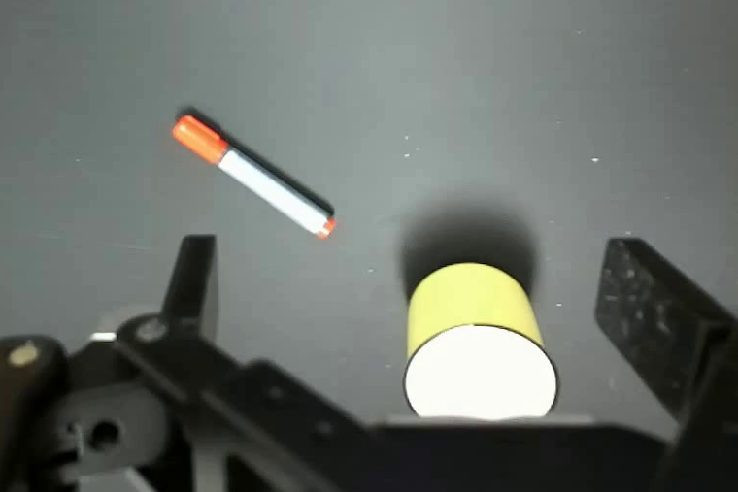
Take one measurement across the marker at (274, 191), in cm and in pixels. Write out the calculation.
Actual span ≈ 13.3 cm
Opposite edges: (176, 122), (331, 231)
Span in the image = √((331 - 176)² + (231 - 122)²) = 189 px
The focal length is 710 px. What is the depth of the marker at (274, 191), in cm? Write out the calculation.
Distance from the camera = focal length × actual span / span in the image = 710 × 13.3 / 189 = 50.0 cm
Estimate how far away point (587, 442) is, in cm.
9.3
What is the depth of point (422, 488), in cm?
7.3
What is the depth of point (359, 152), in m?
0.493
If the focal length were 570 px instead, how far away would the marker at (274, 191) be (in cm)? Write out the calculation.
Distance from the camera = focal length × actual span / span in the image = 570 × 13.3 / 189 = 40.1 cm
